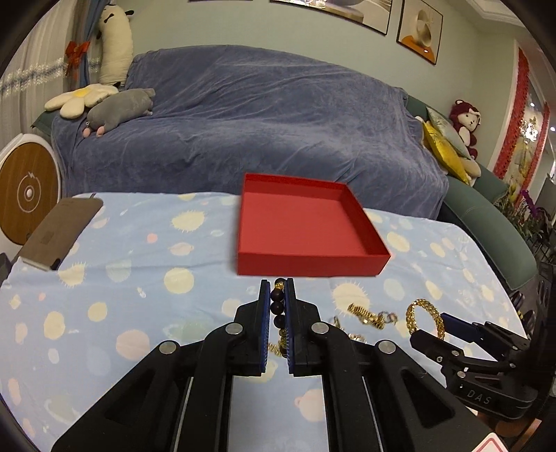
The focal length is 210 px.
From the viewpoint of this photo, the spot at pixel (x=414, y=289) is 333 mm away.
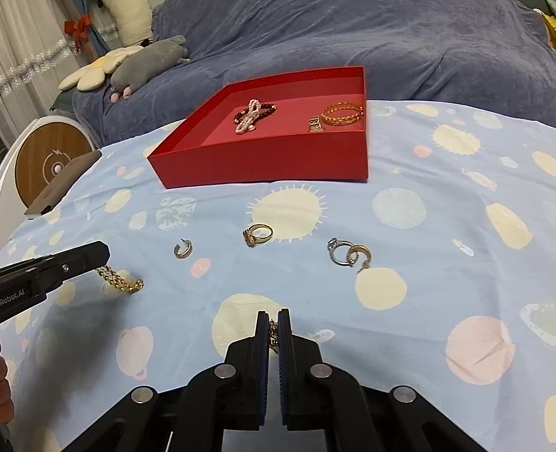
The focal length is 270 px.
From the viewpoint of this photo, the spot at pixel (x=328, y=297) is 167 mm away.
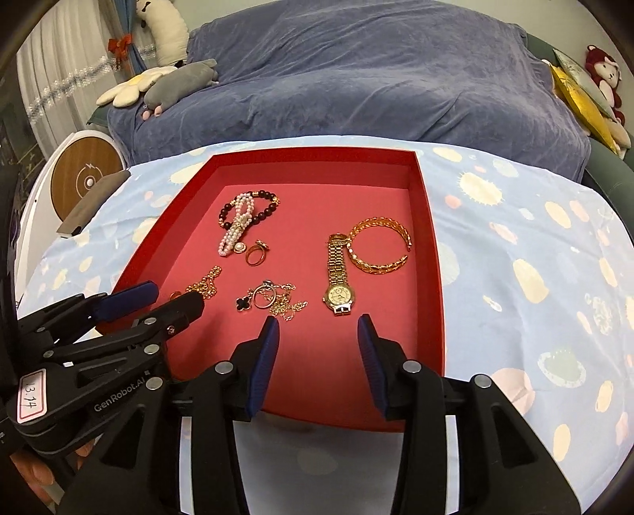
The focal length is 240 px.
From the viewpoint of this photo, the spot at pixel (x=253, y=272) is 207 mm away.
